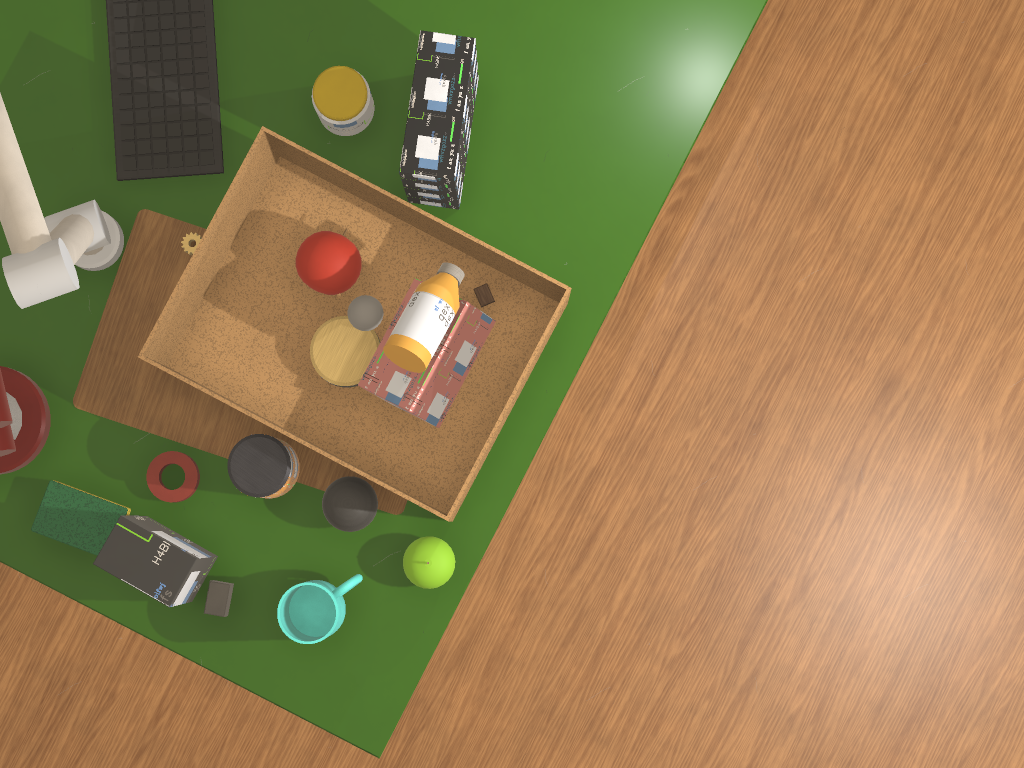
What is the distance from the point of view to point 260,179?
253.8cm

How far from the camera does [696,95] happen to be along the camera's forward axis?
102.01 inches

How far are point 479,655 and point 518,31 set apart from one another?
1.042 meters

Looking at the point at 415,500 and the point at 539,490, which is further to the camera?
the point at 539,490

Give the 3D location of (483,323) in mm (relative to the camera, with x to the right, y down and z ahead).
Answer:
(-34, -72, 2501)

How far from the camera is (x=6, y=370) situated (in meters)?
2.534

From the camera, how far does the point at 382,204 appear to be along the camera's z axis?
251.9 cm

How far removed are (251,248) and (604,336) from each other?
2.654ft

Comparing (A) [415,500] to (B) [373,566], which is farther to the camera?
(B) [373,566]

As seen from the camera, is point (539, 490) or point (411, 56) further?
point (539, 490)

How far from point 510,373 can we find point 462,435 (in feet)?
0.313

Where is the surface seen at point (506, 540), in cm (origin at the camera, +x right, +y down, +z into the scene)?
(-0.8, 23.8, 321.3)

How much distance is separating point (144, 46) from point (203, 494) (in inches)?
21.76

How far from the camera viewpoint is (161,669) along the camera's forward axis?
125.98 inches

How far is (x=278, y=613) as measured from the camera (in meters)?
2.445

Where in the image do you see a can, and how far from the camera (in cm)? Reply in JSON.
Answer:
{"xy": [263, 466], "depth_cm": 244.9}

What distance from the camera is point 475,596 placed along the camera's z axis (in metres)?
3.207

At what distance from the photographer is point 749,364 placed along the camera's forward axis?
10.598 ft

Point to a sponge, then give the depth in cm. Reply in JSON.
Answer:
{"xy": [76, 517], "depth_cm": 253.0}
